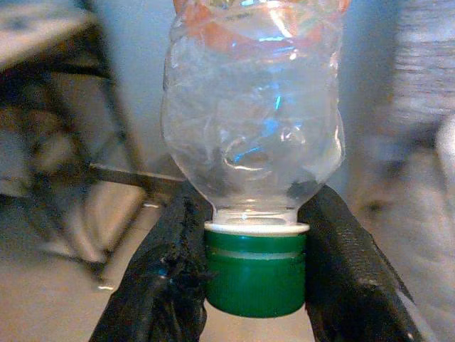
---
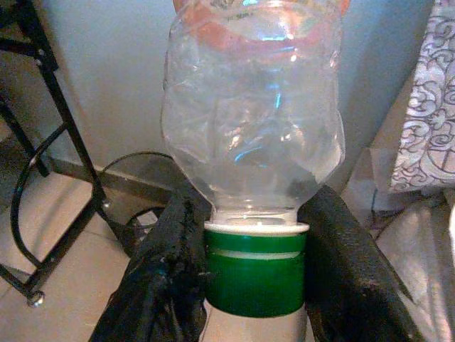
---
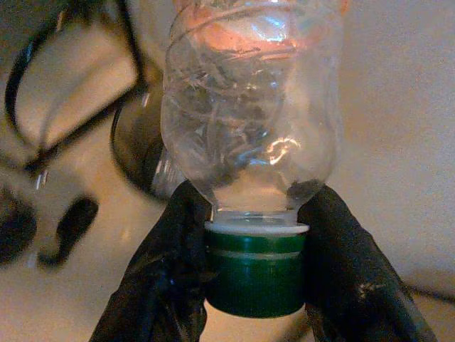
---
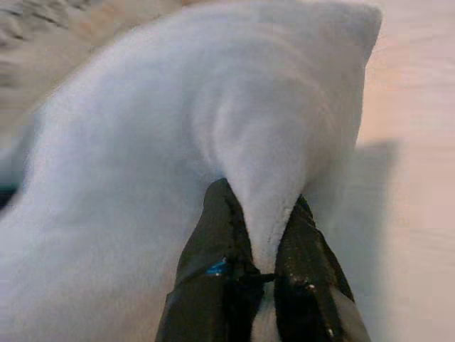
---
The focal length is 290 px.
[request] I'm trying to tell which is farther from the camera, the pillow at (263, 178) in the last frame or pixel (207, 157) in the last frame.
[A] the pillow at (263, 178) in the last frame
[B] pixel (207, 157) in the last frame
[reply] B
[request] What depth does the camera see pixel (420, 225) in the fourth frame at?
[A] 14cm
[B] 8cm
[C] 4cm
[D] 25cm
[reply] D
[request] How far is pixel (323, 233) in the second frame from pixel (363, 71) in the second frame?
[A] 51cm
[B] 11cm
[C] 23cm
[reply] A
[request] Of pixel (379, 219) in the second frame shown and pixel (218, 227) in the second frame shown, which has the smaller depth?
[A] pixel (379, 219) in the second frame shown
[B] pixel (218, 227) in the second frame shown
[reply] B
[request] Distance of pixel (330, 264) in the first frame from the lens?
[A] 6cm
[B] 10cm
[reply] A
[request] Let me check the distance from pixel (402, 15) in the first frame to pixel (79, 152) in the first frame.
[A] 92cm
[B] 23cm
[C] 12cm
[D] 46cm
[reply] A
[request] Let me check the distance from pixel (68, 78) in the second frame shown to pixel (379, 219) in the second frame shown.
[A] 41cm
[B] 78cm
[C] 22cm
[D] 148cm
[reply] B
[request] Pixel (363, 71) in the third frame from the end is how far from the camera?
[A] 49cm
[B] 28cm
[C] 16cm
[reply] A
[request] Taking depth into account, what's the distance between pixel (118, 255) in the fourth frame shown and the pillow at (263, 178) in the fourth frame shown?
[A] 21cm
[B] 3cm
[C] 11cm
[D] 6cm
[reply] D
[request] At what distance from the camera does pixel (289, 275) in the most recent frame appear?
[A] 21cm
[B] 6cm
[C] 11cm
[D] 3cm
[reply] B
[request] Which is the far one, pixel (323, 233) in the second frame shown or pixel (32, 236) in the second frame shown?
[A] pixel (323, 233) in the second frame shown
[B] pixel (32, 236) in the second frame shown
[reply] B
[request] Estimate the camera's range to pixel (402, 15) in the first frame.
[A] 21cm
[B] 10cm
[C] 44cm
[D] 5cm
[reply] C
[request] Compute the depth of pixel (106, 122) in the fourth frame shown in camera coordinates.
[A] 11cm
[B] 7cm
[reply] A
